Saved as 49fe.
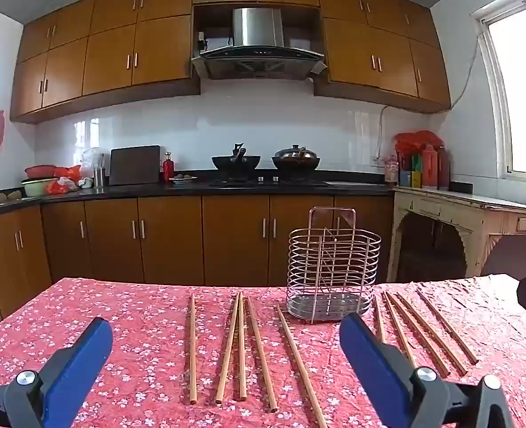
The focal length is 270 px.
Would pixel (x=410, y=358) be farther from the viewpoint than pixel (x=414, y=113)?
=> nope
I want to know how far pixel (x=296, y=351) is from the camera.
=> 31.7 cm
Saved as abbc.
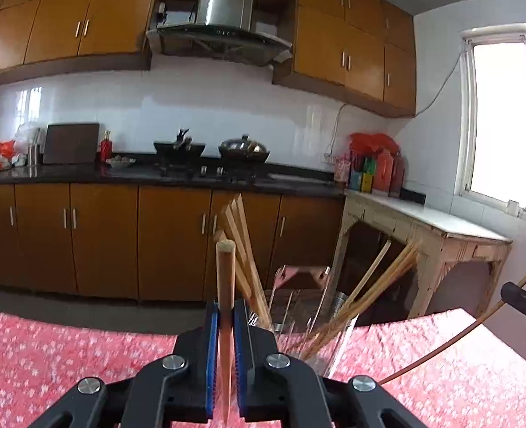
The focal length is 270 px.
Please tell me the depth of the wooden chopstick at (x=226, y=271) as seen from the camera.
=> 10.6 cm
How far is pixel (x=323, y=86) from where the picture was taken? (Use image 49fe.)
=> 178.8 cm
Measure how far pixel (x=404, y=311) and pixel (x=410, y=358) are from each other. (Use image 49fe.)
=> 13.7 cm
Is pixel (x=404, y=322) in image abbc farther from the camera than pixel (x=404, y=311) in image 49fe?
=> yep
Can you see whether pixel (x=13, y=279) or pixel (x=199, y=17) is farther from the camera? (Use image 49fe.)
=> pixel (x=199, y=17)
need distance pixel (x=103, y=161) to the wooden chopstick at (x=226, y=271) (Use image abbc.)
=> 186.5 cm
